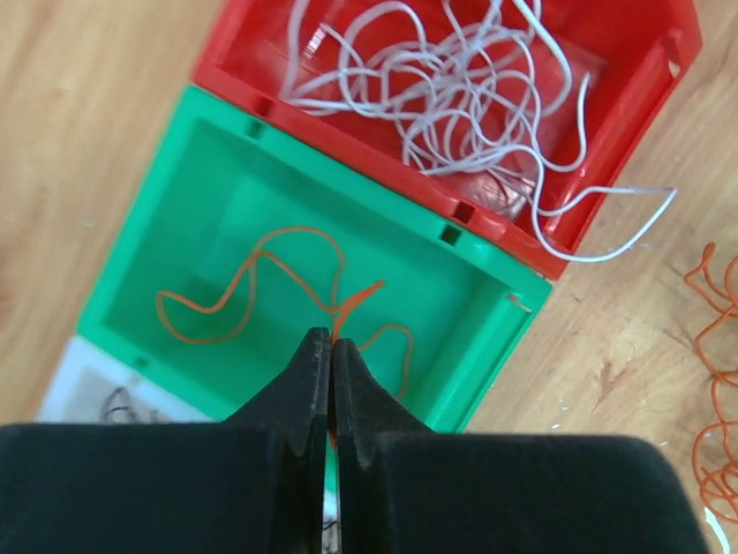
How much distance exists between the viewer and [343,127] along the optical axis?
25.4cm

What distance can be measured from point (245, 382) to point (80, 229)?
15.3 cm

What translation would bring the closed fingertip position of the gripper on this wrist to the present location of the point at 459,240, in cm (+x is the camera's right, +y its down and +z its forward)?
(4.5, -3.4, 4.4)

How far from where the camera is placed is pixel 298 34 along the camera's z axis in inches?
9.12

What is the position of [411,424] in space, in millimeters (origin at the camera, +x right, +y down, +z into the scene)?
(7, 25, 85)

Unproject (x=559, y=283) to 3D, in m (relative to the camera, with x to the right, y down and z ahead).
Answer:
(0.100, 0.003, 0.269)

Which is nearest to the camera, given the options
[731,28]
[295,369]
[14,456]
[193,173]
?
[14,456]

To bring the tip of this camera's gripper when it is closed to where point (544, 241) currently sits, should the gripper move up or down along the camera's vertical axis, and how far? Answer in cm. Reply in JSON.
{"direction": "up", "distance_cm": 3.5}

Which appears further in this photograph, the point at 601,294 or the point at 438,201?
the point at 601,294

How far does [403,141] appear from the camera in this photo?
0.250 m

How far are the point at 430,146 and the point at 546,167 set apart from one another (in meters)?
0.055

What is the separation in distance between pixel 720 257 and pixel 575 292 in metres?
0.071

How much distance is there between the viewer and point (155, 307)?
241 millimetres

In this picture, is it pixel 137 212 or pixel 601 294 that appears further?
pixel 601 294

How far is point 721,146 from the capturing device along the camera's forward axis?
25.6 centimetres

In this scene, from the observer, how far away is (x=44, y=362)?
302 millimetres

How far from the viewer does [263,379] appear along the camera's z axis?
0.248m

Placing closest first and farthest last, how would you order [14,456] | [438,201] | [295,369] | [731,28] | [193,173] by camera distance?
[14,456] < [295,369] < [438,201] < [193,173] < [731,28]

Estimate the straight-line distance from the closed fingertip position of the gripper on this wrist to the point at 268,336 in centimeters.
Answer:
14.2

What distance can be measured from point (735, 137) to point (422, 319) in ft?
0.580

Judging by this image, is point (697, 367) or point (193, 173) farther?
point (697, 367)

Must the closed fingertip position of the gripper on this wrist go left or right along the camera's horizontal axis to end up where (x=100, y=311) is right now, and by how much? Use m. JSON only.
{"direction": "left", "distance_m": 0.106}

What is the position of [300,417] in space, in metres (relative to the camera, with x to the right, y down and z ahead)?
(-0.012, 0.023, 0.082)

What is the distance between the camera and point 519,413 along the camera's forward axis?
0.276 meters

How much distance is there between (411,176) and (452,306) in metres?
0.101

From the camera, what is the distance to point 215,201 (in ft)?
0.845

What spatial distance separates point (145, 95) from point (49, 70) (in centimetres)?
6.5
